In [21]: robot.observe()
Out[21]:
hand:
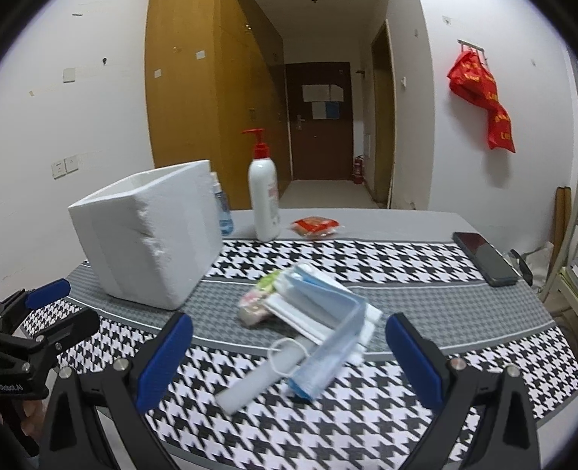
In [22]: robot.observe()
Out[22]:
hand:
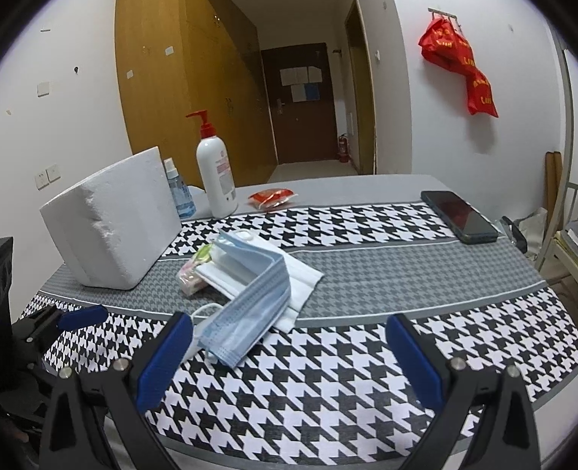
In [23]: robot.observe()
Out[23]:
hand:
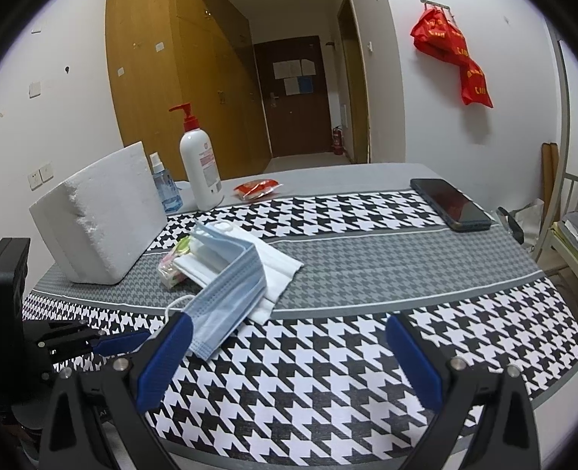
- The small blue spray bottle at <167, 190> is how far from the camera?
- 0.421 m
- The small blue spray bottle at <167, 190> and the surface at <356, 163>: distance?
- 2.642 m
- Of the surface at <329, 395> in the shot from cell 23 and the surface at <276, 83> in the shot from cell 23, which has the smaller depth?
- The surface at <329, 395> in the shot from cell 23
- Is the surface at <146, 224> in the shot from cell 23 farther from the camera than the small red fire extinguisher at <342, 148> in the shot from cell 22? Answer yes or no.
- No
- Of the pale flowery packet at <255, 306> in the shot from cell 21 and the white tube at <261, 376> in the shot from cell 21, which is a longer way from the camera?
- The pale flowery packet
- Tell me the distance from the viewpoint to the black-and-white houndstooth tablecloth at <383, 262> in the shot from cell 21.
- 0.336 m
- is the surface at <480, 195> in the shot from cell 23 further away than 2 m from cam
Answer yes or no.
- No
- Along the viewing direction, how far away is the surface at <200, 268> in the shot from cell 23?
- 0.215 m
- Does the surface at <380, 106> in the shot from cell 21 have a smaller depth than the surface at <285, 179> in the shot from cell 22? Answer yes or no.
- Yes
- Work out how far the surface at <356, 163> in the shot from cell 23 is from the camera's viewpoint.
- 2.698 m
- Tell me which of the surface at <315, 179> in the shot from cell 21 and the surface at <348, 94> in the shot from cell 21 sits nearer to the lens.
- The surface at <348, 94> in the shot from cell 21
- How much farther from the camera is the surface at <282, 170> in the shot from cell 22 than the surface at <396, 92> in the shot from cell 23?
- 2.401 m
